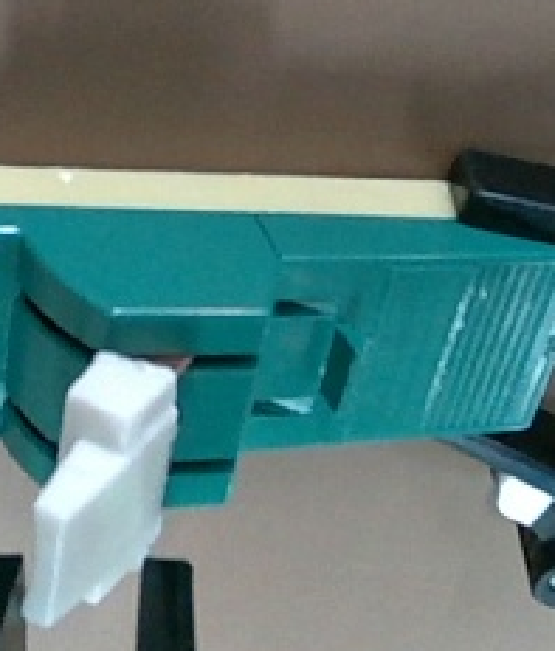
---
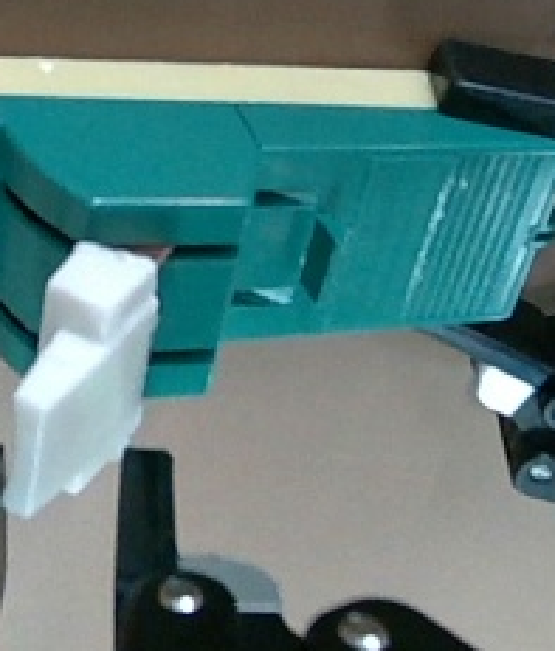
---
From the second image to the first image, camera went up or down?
up

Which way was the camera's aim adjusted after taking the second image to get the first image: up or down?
up

